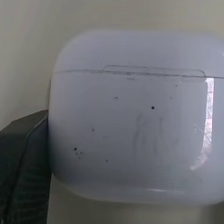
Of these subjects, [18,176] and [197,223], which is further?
[197,223]

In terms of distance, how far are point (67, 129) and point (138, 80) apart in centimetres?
2.0

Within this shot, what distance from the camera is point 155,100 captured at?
8.1 centimetres

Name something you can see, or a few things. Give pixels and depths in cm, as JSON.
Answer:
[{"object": "earbud case", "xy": [148, 118], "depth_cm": 8.1}]

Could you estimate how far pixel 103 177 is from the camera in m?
0.084

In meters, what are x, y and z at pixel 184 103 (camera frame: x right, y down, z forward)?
(0.016, -0.002, 0.081)

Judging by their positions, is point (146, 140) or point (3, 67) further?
point (3, 67)

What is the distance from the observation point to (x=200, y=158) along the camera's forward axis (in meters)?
0.081

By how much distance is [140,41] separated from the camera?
0.085 meters

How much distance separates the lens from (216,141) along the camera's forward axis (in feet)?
0.266

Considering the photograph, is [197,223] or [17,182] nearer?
[17,182]

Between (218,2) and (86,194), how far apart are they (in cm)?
6.9

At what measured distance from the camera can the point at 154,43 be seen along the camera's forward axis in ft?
0.276

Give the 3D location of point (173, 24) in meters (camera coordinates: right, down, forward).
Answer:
(0.018, -0.026, 0.106)

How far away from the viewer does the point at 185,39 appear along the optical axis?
3.31 inches

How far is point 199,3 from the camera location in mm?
108

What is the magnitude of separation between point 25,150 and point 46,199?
0.016 meters
